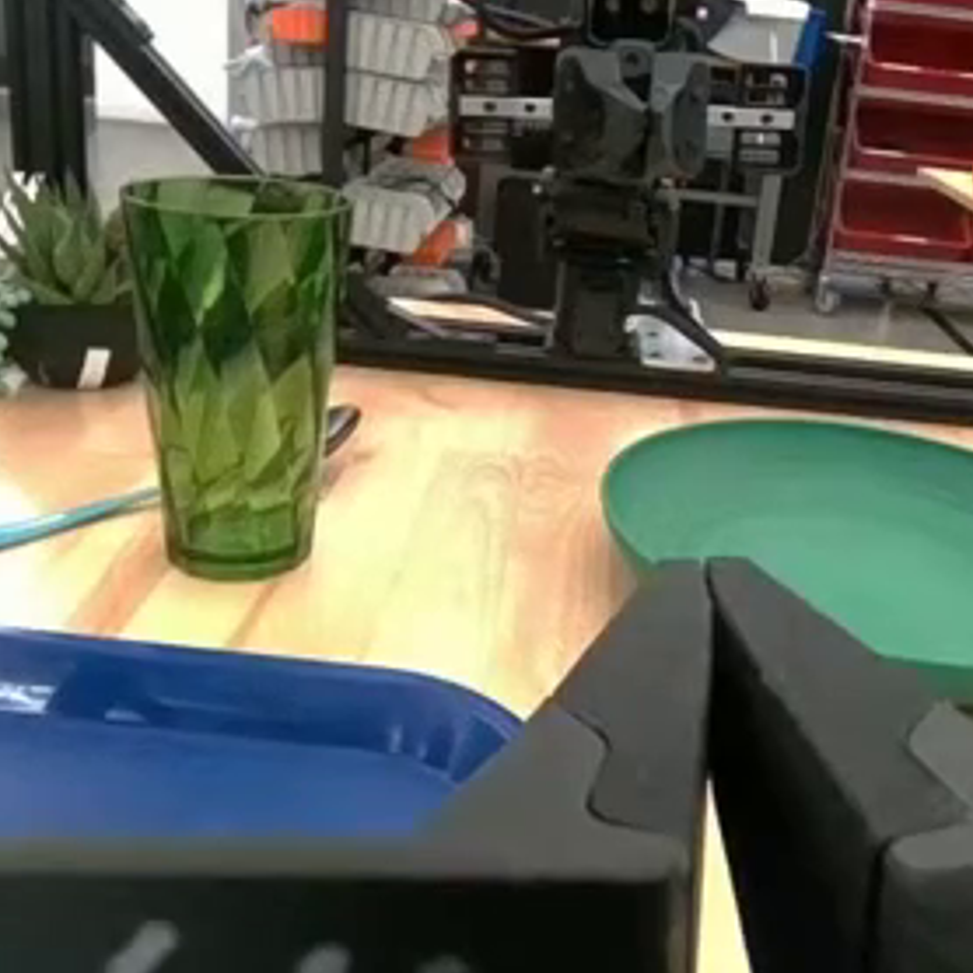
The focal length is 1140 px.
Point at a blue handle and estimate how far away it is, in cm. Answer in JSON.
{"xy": [1, 537], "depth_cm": 48.0}
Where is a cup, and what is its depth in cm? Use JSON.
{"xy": [236, 239], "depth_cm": 42.3}
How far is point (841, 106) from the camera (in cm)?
445.9
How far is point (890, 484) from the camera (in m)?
0.592
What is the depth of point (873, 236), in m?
4.652
